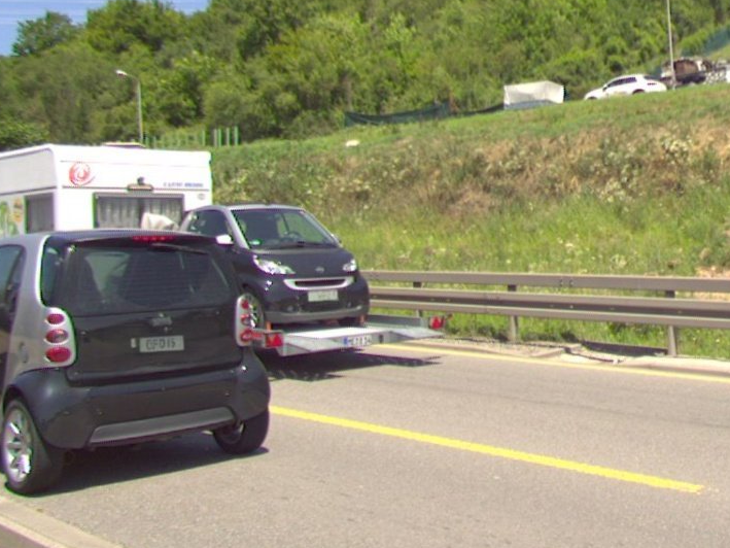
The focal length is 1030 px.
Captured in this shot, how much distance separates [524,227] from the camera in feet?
113

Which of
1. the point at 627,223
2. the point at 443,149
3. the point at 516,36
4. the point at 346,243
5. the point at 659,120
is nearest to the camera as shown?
the point at 346,243

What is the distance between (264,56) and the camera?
2994 inches

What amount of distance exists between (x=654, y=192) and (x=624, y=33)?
42205 millimetres

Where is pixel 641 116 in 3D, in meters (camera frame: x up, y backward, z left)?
(6.17, -40.25, -11.11)

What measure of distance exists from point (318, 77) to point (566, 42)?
17.3m

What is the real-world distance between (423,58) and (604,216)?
47473 millimetres

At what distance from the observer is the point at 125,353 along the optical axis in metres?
5.55

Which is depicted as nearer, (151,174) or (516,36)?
(151,174)

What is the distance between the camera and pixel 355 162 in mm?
46923

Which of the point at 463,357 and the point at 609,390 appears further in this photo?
the point at 463,357

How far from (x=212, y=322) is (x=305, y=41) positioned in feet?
235

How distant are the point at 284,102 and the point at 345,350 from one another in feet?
223

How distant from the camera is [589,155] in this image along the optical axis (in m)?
37.1

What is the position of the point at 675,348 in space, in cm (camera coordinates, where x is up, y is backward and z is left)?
(-86, -1148, -355)

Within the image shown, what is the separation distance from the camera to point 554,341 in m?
13.2

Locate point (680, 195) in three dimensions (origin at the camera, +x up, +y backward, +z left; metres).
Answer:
(2.51, -32.61, -10.28)

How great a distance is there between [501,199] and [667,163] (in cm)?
646

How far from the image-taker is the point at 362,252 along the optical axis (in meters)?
11.5

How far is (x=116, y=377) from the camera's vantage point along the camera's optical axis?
24.8 ft

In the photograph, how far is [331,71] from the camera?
238ft

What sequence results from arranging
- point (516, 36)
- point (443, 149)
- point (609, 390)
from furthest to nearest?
point (516, 36) → point (443, 149) → point (609, 390)

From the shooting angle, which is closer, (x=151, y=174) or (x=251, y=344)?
(x=251, y=344)
